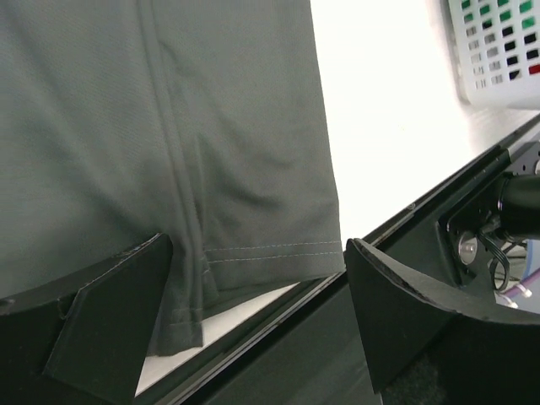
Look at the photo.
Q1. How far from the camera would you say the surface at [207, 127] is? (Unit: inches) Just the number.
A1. 6.9

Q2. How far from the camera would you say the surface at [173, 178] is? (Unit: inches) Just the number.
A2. 6.2

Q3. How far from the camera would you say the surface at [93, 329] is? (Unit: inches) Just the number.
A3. 3.4

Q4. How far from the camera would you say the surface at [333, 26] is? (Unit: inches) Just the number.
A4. 8.6

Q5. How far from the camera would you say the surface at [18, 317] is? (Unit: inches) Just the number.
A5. 2.4

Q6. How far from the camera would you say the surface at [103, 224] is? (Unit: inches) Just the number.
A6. 5.8

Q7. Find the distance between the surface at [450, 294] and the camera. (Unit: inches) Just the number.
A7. 3.3

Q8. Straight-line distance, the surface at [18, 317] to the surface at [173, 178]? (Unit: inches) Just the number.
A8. 4.1

